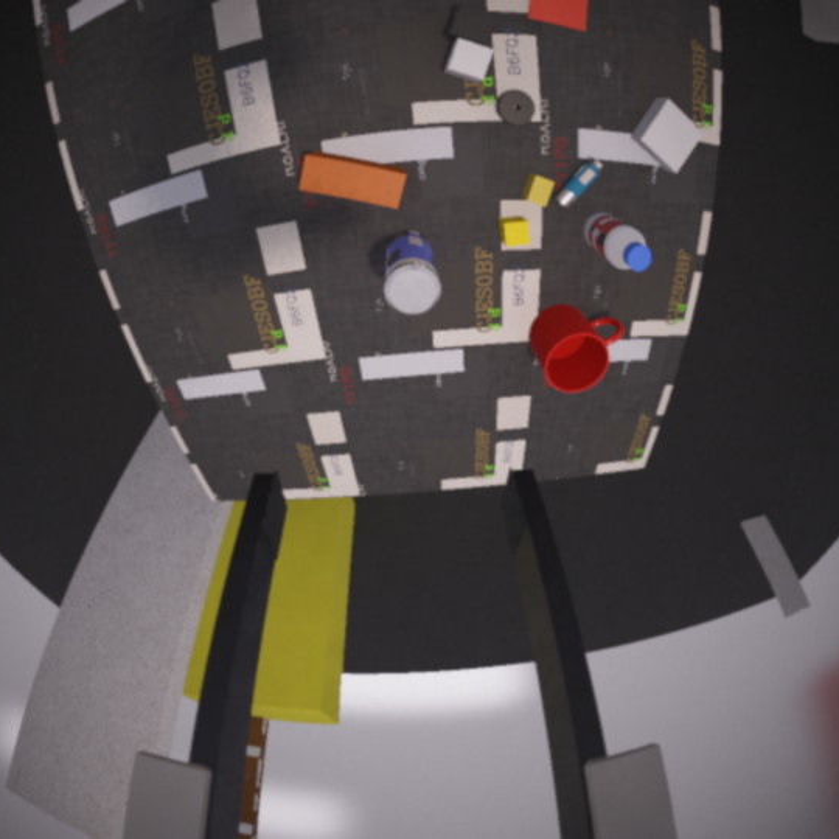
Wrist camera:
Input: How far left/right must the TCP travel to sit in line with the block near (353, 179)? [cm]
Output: Left by 3.7 centimetres.
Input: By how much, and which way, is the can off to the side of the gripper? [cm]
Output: Right by 1.9 centimetres.
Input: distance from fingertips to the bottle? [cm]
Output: 42.3 centimetres.
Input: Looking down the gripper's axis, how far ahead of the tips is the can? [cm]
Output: 29.2 centimetres.
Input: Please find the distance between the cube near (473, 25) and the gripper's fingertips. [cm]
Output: 44.6 centimetres.
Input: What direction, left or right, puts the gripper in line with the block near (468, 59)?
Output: Right.
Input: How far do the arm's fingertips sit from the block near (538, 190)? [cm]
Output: 43.3 centimetres.
